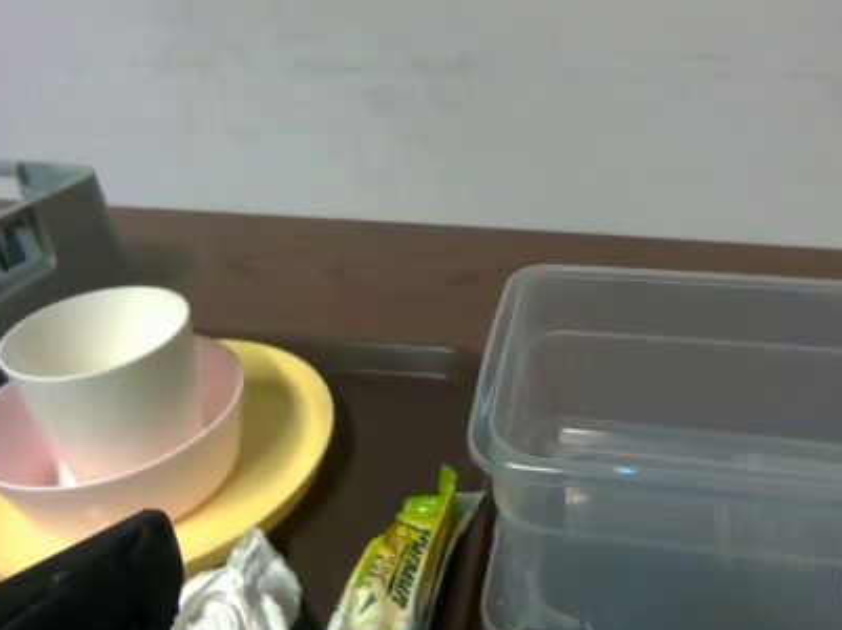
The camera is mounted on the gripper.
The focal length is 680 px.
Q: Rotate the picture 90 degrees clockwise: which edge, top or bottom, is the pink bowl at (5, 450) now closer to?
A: top
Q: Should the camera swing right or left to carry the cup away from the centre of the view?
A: right
